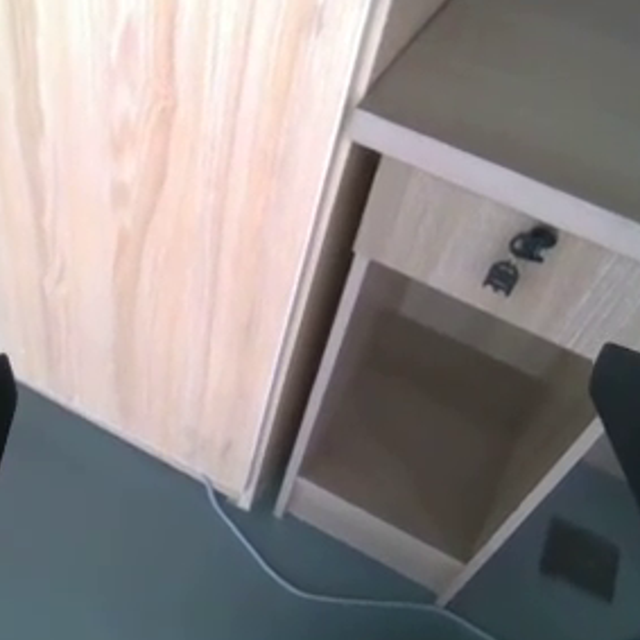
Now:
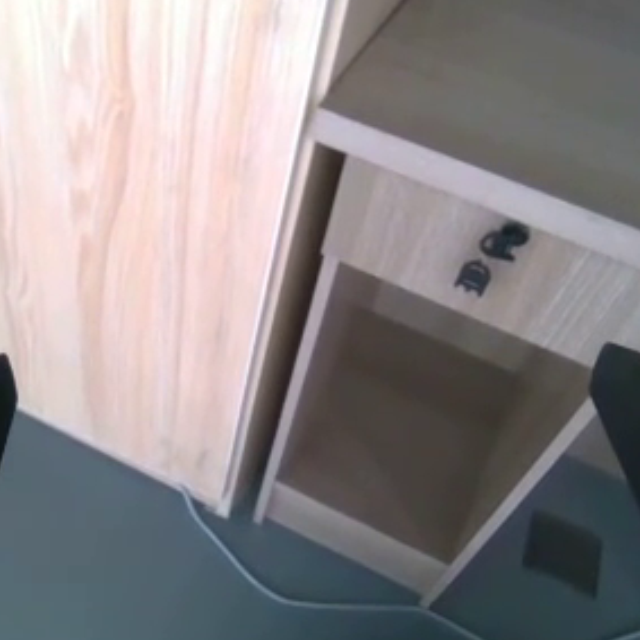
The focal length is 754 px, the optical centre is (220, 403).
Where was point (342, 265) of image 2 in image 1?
[373, 263]
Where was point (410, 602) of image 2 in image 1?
[426, 601]
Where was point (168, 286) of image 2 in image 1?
[202, 278]
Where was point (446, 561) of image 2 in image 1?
[463, 561]
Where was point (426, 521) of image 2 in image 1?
[444, 520]
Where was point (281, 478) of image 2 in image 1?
[303, 473]
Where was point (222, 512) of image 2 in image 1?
[244, 505]
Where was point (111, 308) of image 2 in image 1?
[145, 299]
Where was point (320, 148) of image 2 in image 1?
[356, 147]
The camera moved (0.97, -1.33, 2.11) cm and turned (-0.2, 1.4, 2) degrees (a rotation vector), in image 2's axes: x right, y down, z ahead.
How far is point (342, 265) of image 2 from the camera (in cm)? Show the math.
Same point in image 1: (373, 263)
Lens distortion: small
Without the rotation = (373, 263) rotated by (0.2, -1.4, -2) degrees = (349, 256)
Shift in y = 256 − 265 = -9 px, too small to triangulate
Depth by eye ≈ 72.4 cm
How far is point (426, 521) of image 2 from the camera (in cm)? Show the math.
Same point in image 1: (444, 520)
Lens distortion: small
Without the rotation = (444, 520) rotated by (0.2, -1.4, -2) degrees = (428, 509)
Shift in y = 509 − 521 = -12 px
Pixels from centre = 509 − 403 = 106 px
Depth = (focal length × move down − pixels from centre × move ahead) / shift = (754 × (-1.33) − 106 × 2.11) / (-12) = (-1002.82 − 223.66) / (-12) = -1226.48 / (-12) = 102.2 cm
